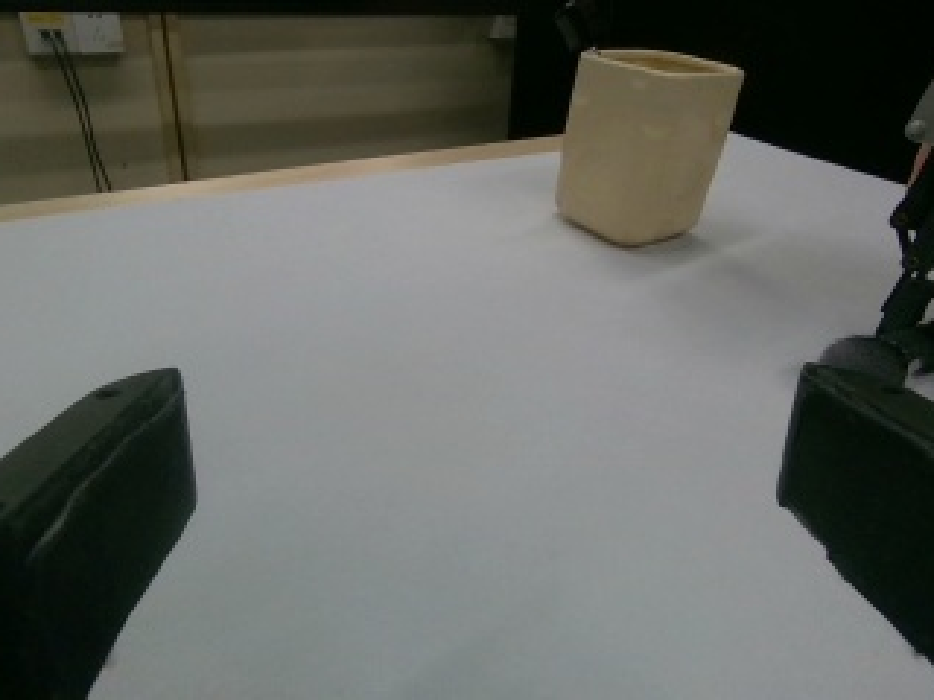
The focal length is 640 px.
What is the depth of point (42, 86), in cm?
123.3
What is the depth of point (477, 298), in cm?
34.6
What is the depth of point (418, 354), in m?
0.30
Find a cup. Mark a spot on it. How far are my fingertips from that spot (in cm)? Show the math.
Where the fingertips would meet: at (478, 393), depth ≈ 11.4 cm
Cup: at (652, 103), depth ≈ 36.3 cm
Ahead = object depth - fingertip depth = 36.3 - 11.4 = 24.9 cm
Right of the fingertips ≈ 12.2 cm
Down from the fingertips ≈ -15.0 cm
Distance = √(ahead² + right² + down²) = √(24.9² + 12.2² + (-15.0)²) = 31.5 cm
